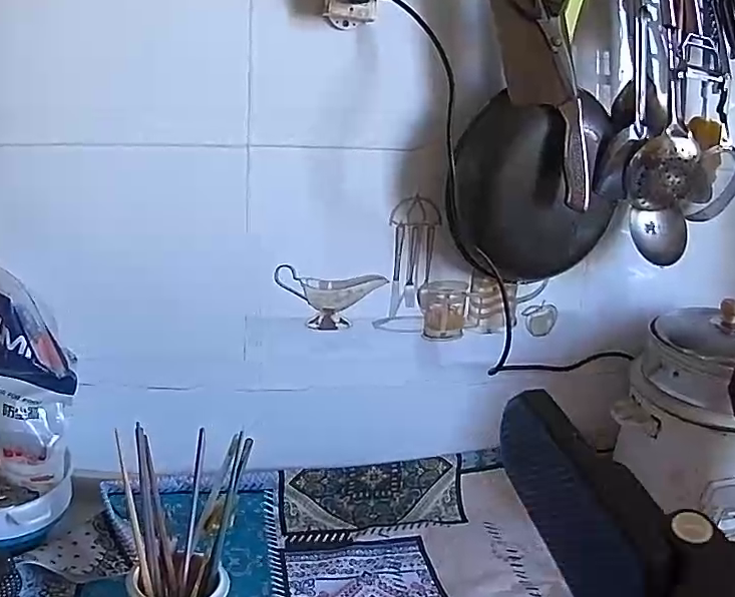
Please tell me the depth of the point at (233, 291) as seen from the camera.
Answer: 0.70 meters
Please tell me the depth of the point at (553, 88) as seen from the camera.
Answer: 0.62 meters
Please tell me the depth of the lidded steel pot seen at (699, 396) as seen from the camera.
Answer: 0.65 meters
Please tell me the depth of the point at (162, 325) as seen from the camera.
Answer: 0.69 meters
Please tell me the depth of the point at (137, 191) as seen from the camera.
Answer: 0.64 meters
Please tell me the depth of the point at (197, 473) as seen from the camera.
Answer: 0.65 meters
